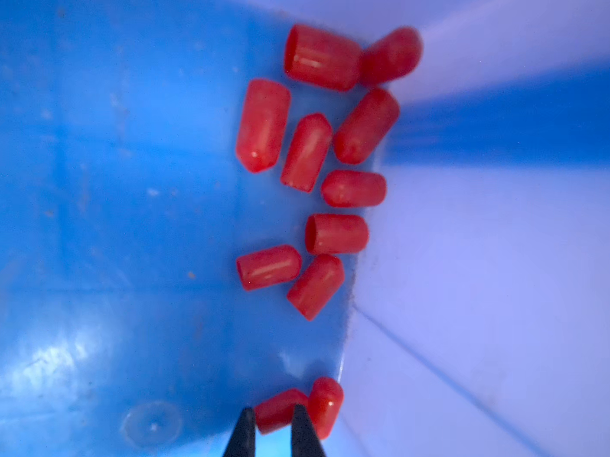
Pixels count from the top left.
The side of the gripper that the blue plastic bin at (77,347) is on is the left.
